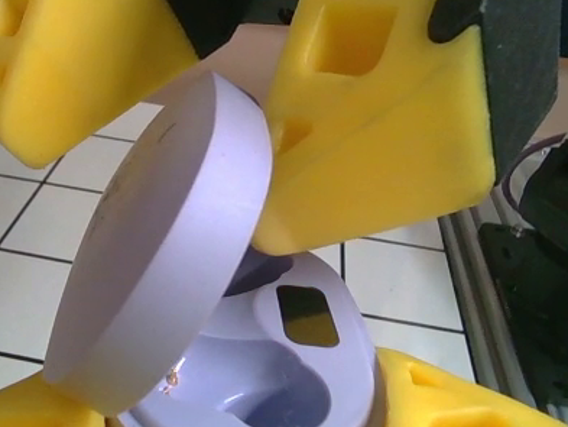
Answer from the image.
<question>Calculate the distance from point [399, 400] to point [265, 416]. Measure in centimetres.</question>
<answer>Straight line: 1.7 centimetres.</answer>
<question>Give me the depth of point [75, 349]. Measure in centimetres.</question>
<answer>It's 6.2 centimetres away.</answer>
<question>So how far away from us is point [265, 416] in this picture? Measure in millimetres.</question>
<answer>76 millimetres from the camera.</answer>
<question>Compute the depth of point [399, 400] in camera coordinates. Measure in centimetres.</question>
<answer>The depth is 7.5 centimetres.</answer>
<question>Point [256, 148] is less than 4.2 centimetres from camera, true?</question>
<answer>No</answer>
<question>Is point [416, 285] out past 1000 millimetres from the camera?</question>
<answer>No</answer>
